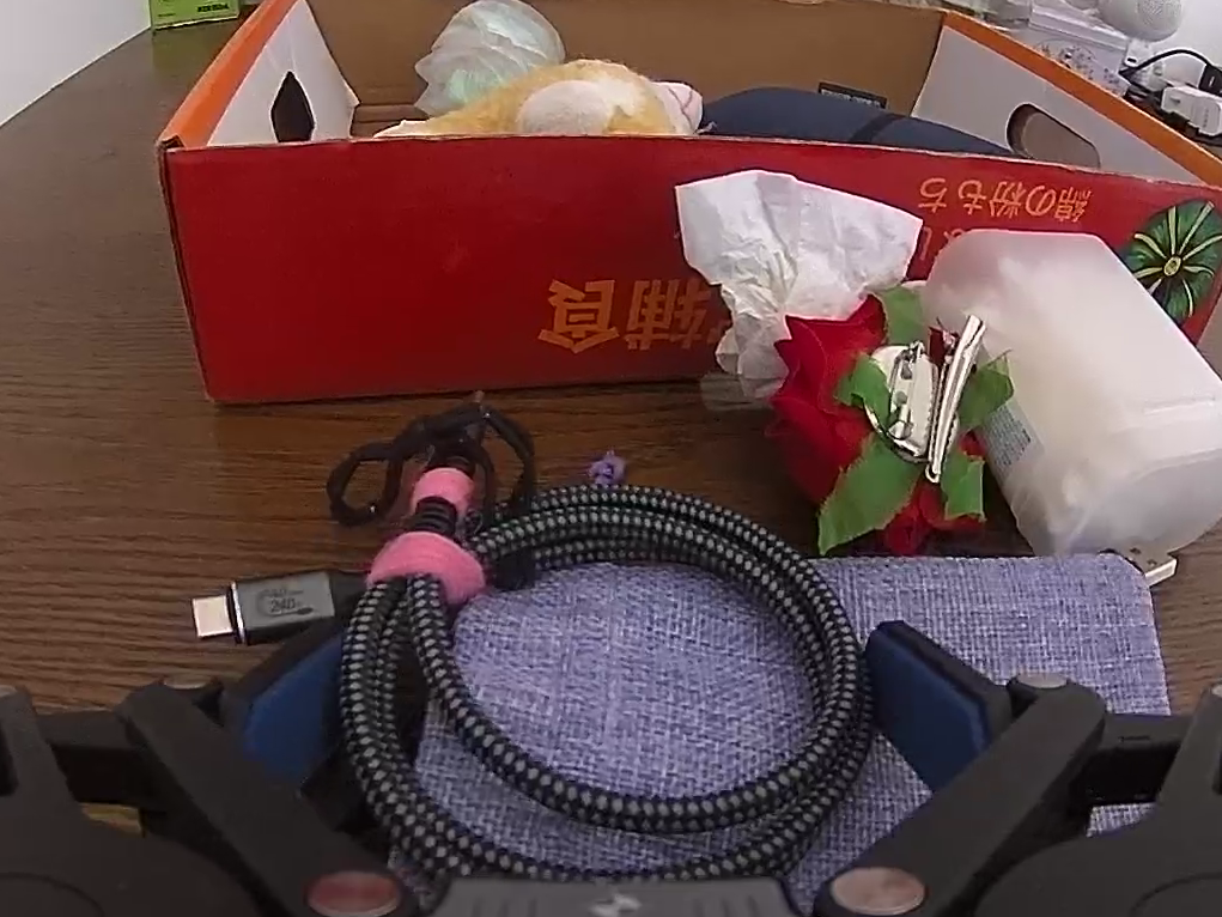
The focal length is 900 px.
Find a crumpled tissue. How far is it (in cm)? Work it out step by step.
Position in the image: (780, 259)
Opposite edges: (719, 177), (843, 318)
Size in pixels = √((843 − 719)² + (318 − 177)²) = 188 px
Real size ≈ 4.3 cm
Distance from the camera = focal length × real size / size in pixels = 900 × 4.3 / 188 = 20.6 cm
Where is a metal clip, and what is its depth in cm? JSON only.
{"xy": [913, 414], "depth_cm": 18.3}
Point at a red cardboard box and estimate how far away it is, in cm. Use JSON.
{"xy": [435, 259], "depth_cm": 20.0}
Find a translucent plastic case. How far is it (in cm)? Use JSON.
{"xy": [1105, 392], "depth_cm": 17.9}
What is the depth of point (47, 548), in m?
0.17
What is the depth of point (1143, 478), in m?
0.17
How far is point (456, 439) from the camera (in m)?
0.17
